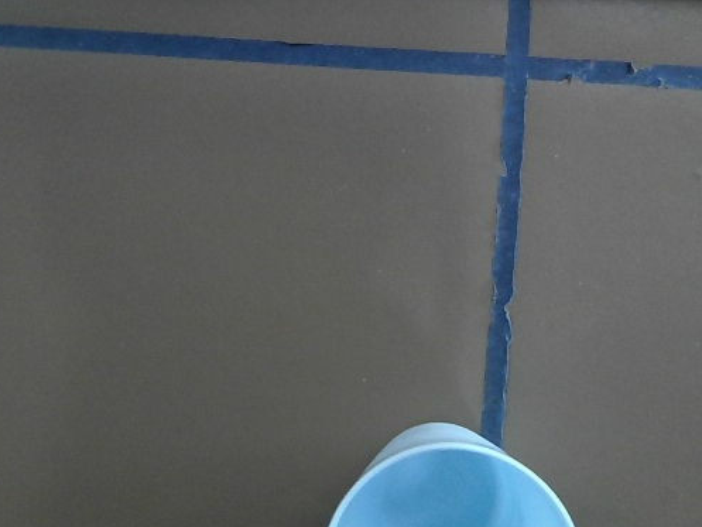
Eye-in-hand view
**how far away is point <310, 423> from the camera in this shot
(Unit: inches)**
10.8

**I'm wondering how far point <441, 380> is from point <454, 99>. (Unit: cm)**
11.9

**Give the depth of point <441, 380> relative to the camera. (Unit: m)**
0.271

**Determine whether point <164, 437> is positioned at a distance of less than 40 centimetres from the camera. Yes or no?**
yes

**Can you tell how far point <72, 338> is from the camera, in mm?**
285

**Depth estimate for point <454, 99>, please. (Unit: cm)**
27.5

